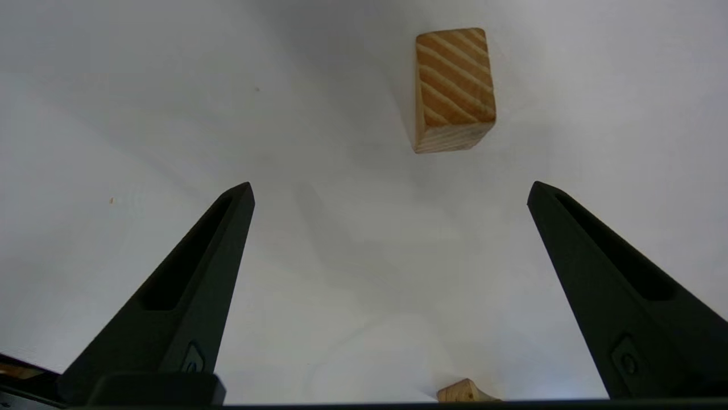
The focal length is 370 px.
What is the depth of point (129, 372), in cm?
6.1
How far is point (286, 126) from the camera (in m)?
0.15
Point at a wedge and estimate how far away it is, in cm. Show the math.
Location: (453, 91)
Edge pixels: (414, 90), (493, 90)
Size in the image = 493 − 414 = 79 px
True size ≈ 2.7 cm
Depth = focal length × true size / size in the image = 370 × 2.7 / 79 = 12.6 cm
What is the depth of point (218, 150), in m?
0.15
